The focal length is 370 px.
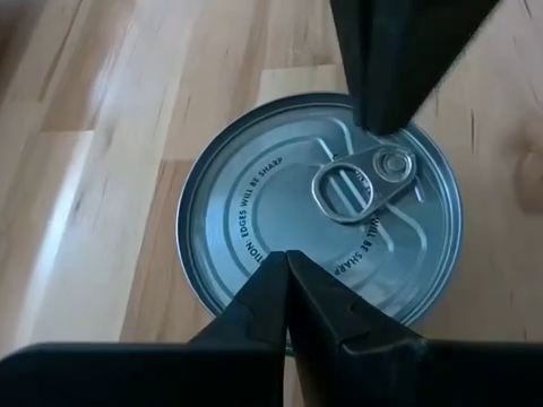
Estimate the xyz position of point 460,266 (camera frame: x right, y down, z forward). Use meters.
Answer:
(0.060, 0.020, 0.119)

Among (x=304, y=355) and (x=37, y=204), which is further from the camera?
(x=37, y=204)

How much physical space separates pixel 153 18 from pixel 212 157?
108mm

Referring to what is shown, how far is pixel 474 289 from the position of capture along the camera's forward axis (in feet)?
0.378

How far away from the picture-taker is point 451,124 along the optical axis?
0.135 m

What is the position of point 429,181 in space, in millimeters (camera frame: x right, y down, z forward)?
(49, -7, 117)

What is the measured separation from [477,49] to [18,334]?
214 millimetres

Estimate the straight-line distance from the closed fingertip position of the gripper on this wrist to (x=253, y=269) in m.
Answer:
0.013

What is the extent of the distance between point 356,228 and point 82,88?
0.512 feet

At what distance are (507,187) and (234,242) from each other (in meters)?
0.092

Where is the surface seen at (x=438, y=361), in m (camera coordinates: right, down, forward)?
(0.016, 0.015, 0.036)

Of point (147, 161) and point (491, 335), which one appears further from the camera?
point (147, 161)

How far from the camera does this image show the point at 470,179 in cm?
12.7

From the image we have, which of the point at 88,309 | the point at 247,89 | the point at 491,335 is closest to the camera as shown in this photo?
the point at 491,335

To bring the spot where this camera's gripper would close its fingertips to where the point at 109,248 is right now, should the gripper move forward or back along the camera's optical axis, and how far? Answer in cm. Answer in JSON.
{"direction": "forward", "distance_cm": 3.8}

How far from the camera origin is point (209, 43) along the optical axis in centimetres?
17.5

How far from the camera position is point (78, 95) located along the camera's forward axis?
18.2 centimetres

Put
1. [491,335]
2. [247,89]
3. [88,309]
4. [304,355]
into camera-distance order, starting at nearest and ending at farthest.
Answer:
[304,355], [491,335], [88,309], [247,89]

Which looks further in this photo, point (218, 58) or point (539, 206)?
point (218, 58)

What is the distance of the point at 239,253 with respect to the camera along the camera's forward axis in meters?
0.119

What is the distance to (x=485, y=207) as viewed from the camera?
0.123 m

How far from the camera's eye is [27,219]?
162 millimetres

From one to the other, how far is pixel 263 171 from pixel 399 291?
0.058 meters

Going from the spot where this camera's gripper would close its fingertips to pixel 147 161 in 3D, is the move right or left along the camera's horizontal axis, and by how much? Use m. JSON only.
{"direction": "left", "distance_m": 0.060}

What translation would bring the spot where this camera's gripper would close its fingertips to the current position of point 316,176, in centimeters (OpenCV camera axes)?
(0.9, -2.9, 1.1)

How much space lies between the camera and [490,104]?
5.30 inches

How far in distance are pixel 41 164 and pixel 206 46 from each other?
98 mm
